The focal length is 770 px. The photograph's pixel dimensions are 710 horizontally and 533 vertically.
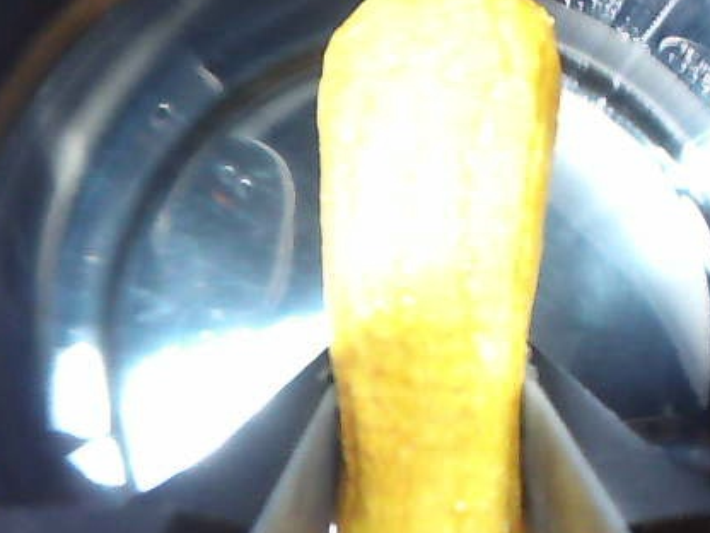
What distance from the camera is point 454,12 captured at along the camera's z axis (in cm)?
10.9

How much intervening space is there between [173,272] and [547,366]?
0.09 metres

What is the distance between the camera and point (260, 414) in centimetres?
10.6

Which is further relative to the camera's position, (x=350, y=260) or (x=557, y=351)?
(x=557, y=351)

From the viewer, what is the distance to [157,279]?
170mm

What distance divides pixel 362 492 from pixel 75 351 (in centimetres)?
8.0

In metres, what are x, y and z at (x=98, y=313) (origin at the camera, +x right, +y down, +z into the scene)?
(-0.053, 0.010, 0.168)

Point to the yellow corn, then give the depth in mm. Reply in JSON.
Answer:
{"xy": [444, 187], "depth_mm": 106}

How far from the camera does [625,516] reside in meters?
0.08

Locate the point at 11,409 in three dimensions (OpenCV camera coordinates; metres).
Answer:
(-0.066, 0.027, 0.159)

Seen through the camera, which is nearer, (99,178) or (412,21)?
(412,21)

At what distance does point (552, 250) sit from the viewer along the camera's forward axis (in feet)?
0.54

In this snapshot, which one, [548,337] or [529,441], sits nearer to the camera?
[529,441]

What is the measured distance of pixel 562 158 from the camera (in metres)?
0.17

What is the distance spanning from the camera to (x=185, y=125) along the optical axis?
0.17 metres

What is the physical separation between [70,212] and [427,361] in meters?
0.09

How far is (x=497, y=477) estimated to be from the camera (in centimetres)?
11.0

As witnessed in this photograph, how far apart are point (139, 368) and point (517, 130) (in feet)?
0.33
